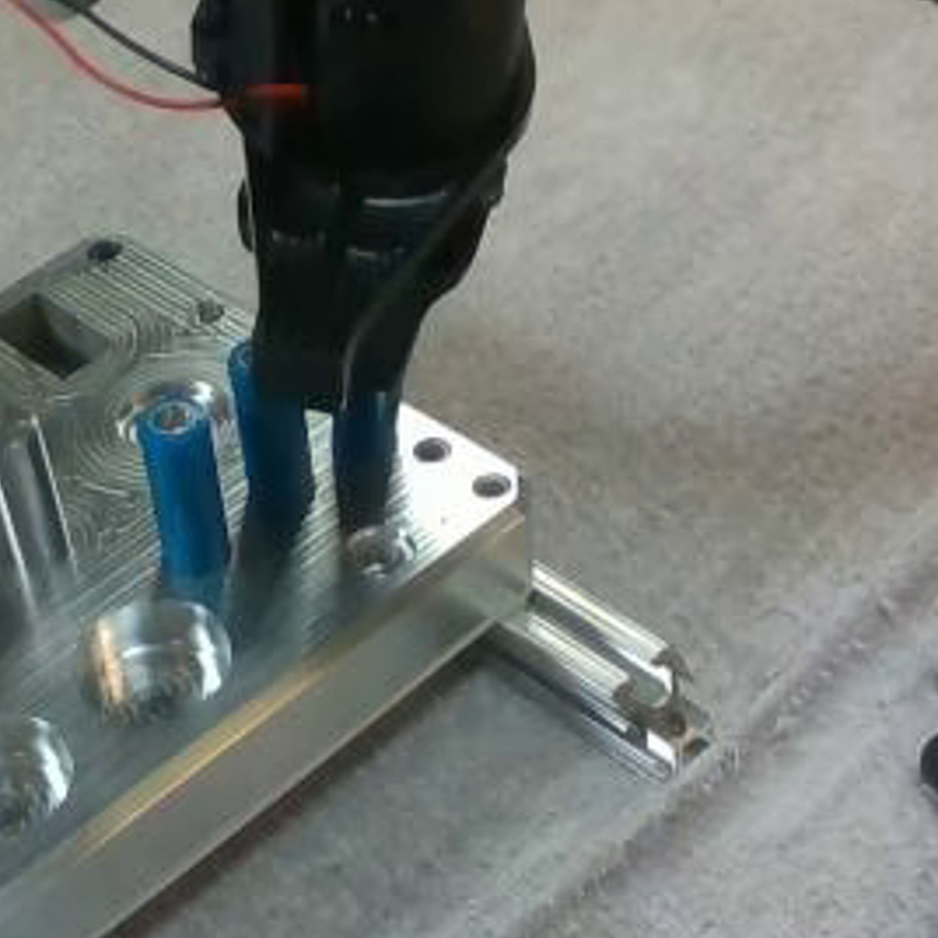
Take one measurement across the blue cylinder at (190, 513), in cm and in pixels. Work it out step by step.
True span ≈ 4.6 cm
Endpoints: (168, 400), (202, 575)
Span in pixels = √((202 - 168)² + (575 - 400)²) = 178 px
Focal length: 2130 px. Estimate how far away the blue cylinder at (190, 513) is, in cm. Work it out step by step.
Depth = focal length · true span / span in pixels = 2130 · 4.6 / 178 = 55.0 cm
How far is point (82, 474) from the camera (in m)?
0.569
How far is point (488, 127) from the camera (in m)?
0.433
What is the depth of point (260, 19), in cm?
41.5
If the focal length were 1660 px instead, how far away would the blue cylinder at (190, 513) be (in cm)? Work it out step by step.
Depth = focal length · true span / span in pixels = 1660 · 4.6 / 178 = 42.9 cm
